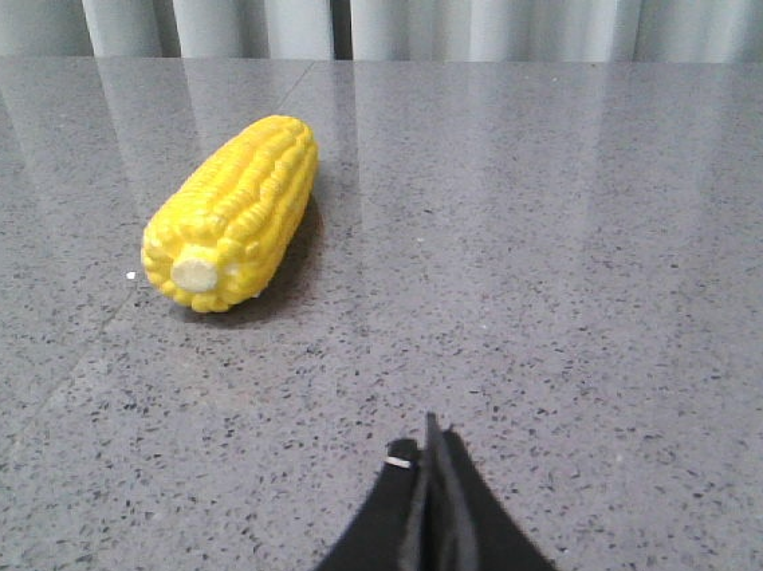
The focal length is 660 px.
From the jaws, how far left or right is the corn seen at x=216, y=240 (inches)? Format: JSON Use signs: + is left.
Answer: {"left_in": 3.0}
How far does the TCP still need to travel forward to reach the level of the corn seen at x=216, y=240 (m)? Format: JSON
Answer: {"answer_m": 0.136}
